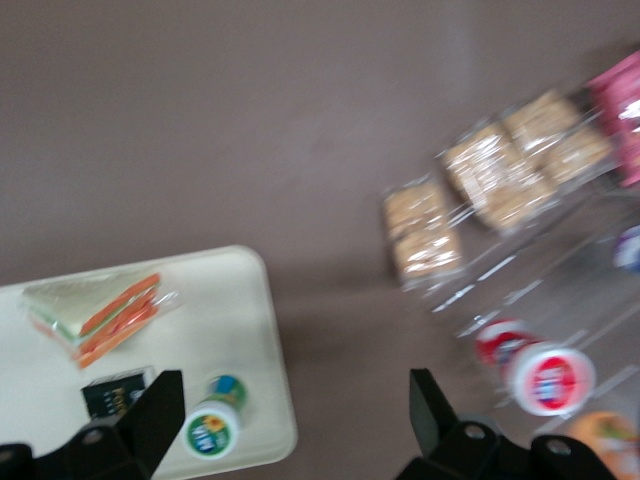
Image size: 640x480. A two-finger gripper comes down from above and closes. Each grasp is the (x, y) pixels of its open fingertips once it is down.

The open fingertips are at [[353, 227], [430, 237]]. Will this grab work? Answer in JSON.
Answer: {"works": false, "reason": "finger_hits_object"}

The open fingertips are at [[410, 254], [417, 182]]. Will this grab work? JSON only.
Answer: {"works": false, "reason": "finger_hits_object"}

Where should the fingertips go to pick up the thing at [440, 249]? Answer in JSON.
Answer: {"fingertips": [[380, 238], [456, 224]]}

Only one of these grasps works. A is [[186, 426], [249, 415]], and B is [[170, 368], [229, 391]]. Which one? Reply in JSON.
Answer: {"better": "A", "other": "finger_hits_object"}

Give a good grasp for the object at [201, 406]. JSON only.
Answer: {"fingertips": [[190, 408], [249, 430]]}

